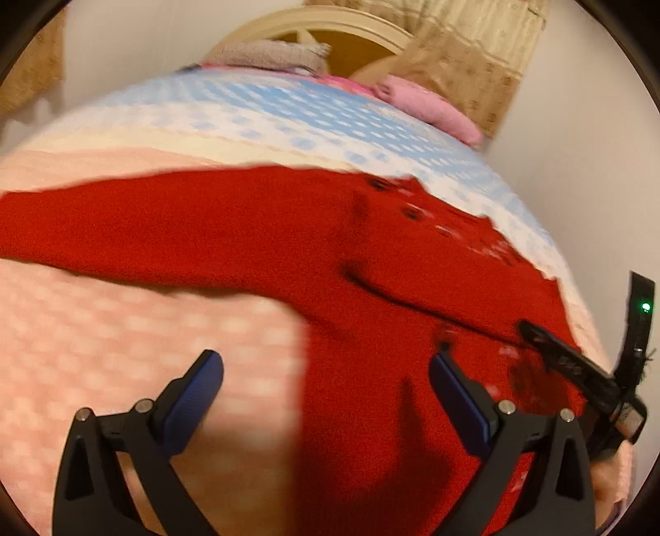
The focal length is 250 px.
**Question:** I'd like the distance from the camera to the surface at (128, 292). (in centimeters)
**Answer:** 12.1 centimeters

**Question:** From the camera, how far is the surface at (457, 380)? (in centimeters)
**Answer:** 8.4 centimeters

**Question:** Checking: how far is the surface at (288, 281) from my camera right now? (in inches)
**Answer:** 6.0 inches

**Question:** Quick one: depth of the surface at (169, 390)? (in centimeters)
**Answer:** 7.2 centimeters

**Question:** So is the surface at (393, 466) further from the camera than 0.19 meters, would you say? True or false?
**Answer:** false

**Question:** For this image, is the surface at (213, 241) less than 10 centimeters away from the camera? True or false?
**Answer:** false

